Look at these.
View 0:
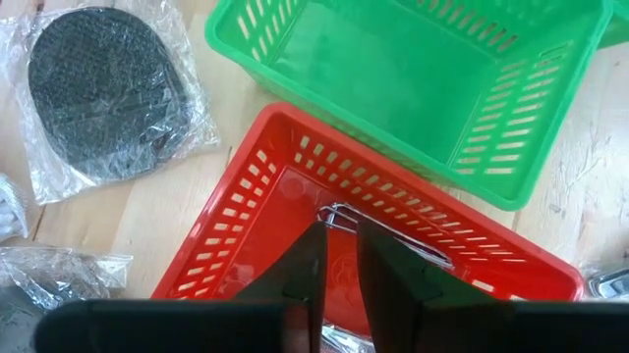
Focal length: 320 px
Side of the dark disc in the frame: left.
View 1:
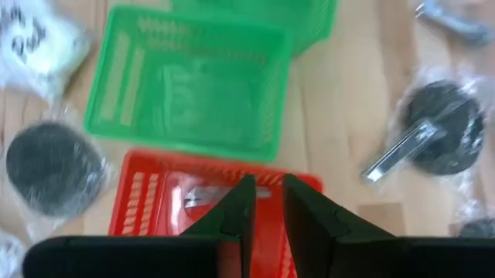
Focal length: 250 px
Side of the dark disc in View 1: left.
